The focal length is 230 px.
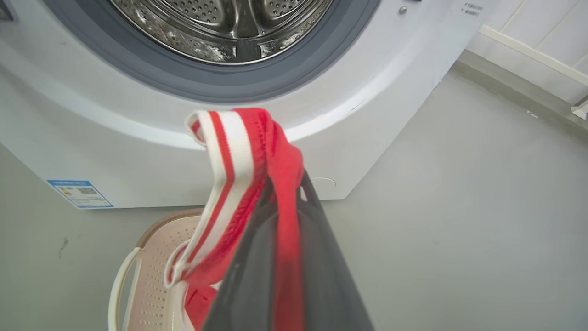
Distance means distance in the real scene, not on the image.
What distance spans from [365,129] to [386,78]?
0.093 metres

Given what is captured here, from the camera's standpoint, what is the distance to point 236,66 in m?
0.348

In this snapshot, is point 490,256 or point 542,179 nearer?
point 490,256

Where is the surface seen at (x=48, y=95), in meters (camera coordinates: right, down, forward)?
(-0.286, -0.076, 0.251)

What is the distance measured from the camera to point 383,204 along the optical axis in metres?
0.640

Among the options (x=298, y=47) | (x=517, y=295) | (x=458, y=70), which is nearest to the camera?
(x=298, y=47)

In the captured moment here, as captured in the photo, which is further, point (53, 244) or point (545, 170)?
point (545, 170)

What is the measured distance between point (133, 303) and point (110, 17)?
374 mm

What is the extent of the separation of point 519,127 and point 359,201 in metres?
1.035

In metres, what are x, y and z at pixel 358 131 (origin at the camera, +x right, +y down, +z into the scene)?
(0.110, -0.048, 0.378)

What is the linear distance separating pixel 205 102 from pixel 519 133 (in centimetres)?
137.3

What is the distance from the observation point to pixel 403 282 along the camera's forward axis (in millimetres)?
515

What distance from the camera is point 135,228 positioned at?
482mm

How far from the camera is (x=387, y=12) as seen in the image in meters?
0.251

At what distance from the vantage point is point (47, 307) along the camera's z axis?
37.4cm

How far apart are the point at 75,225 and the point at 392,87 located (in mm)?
663

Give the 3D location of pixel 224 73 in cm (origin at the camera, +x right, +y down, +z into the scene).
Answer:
(-10.1, -12.8, 33.3)

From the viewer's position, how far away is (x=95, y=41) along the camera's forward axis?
23.1 cm

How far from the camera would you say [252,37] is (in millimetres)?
621

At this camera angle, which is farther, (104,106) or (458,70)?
(458,70)

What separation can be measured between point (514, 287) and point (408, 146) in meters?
0.484

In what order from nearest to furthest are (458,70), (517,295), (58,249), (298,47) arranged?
1. (298,47)
2. (58,249)
3. (517,295)
4. (458,70)

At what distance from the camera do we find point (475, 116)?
3.382ft
